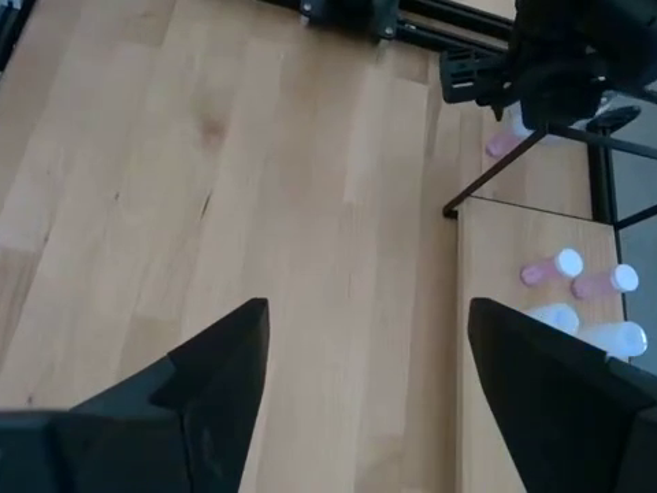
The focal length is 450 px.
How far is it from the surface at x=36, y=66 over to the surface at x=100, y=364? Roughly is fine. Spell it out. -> Thirty-three centimetres
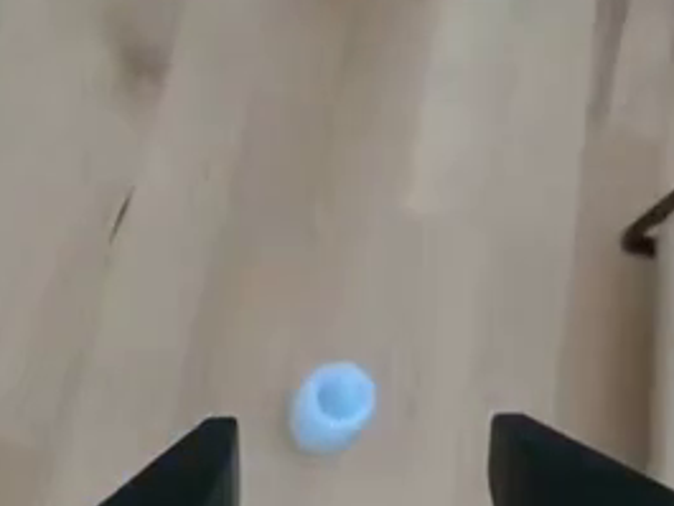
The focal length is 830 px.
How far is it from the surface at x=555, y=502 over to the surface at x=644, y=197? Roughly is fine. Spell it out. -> Forty-three centimetres
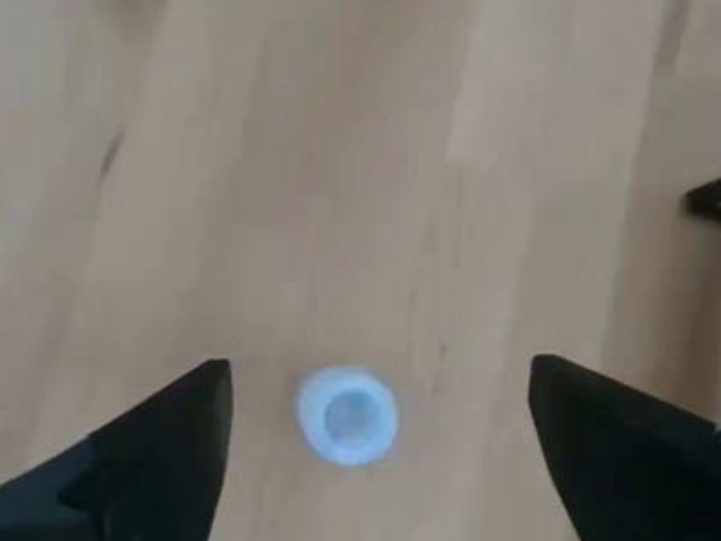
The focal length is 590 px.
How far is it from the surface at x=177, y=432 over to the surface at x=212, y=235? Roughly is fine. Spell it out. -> Nineteen centimetres
